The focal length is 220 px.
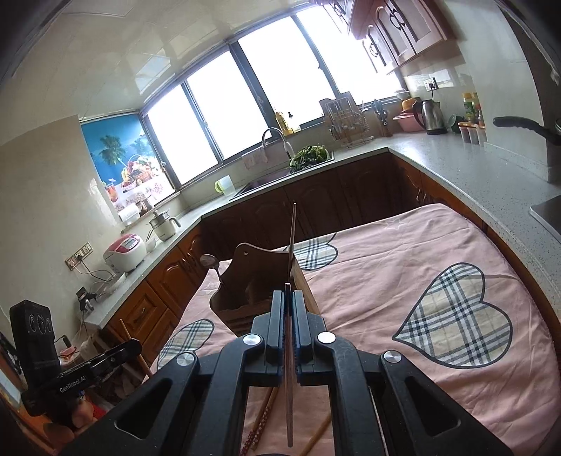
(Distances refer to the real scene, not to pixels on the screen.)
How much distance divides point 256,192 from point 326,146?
0.730 metres

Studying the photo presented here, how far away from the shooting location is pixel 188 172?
87.56 inches

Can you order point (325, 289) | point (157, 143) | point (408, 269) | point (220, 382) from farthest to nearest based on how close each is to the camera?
1. point (157, 143)
2. point (325, 289)
3. point (408, 269)
4. point (220, 382)

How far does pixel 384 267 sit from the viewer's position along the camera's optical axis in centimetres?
40.9

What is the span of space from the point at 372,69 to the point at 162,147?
2.339 m

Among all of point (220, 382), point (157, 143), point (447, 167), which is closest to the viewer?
point (220, 382)

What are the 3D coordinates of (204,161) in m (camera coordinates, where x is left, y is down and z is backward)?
(0.871, -0.859, -2.123)

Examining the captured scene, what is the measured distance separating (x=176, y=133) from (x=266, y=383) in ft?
8.548

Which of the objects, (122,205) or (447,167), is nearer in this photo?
(447,167)

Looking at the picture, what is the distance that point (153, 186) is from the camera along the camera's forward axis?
1970 millimetres

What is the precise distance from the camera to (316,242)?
60.8 centimetres

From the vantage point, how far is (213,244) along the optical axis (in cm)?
165.5

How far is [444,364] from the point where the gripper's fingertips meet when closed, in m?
0.252

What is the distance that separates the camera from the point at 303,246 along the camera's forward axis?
0.627 metres

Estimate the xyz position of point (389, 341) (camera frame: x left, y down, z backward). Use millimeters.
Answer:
(-156, 152, -273)

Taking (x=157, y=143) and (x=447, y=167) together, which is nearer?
(x=447, y=167)

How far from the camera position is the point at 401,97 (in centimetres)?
131.5

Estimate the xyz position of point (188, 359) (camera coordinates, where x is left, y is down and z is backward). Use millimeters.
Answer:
(35, 43, -64)

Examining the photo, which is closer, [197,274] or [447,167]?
[447,167]

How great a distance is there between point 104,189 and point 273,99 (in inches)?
66.77

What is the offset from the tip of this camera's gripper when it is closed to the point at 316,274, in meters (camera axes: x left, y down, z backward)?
(-0.071, 0.041, -0.360)

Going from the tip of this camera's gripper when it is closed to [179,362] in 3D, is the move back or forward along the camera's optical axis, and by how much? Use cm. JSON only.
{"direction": "back", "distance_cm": 6.8}

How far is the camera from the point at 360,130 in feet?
4.521

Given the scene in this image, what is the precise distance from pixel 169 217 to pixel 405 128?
1.859 m

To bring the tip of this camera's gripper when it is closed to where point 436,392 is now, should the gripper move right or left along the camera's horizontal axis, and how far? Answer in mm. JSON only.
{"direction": "right", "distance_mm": 47}

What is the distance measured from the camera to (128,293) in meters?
0.893

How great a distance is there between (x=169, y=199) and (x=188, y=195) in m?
0.229
